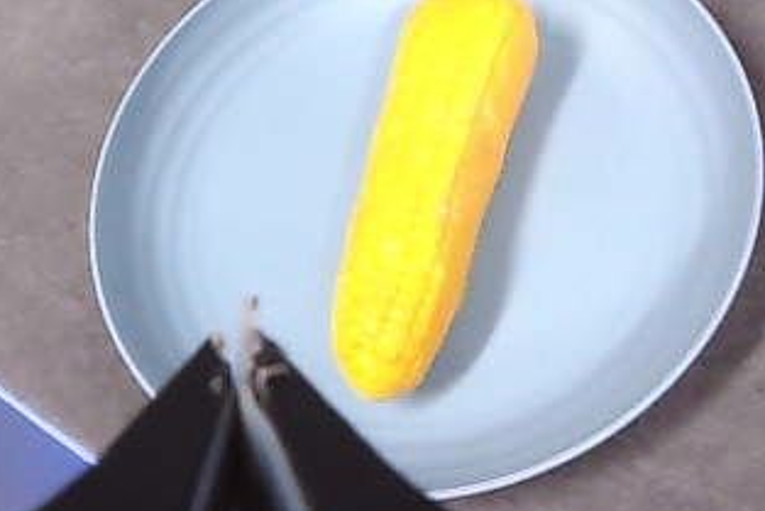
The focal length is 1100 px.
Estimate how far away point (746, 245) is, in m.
0.284
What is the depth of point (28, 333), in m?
0.369
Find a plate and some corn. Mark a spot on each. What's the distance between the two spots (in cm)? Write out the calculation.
Plate: pixel (619, 233), depth ≈ 31.9 cm
Corn: pixel (460, 74), depth ≈ 32.2 cm
Offset in the image plane ≈ 6.5 cm
Depth offset = 32.2 − 31.9 = 0.3 cm
Distance = √(offset in the image plane² + depth offset²) = √(6.5² + 0.3²) = 6.5 cm
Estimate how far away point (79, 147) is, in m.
0.403
